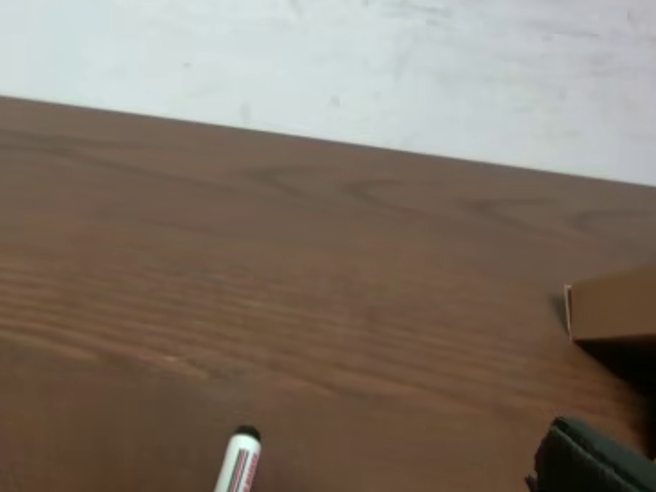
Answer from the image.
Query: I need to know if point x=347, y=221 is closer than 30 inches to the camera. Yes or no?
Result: Yes
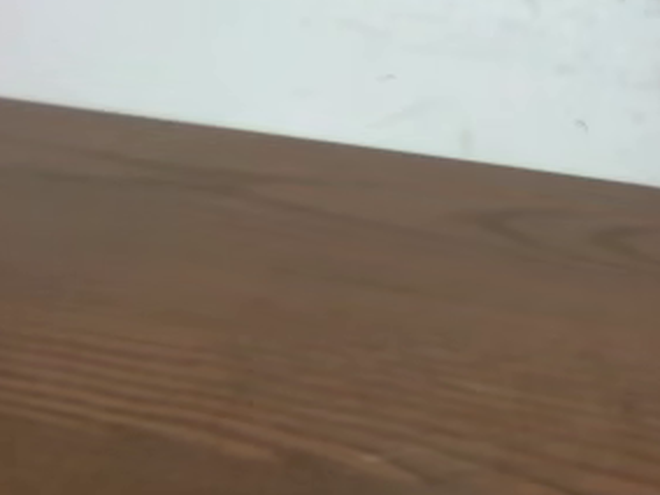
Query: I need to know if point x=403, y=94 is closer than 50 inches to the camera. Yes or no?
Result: Yes
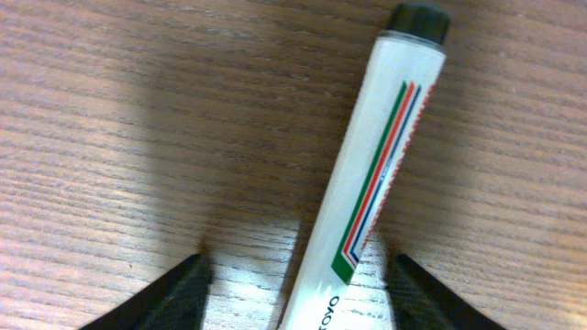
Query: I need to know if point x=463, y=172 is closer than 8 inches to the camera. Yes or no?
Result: Yes
